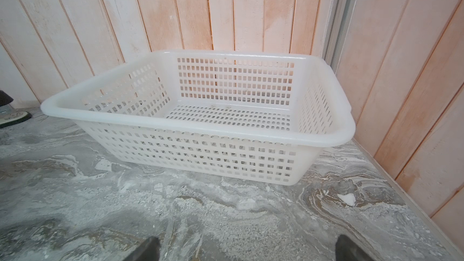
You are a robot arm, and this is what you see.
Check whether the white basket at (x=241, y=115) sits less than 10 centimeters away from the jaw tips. no
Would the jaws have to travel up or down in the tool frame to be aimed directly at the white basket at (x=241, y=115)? down
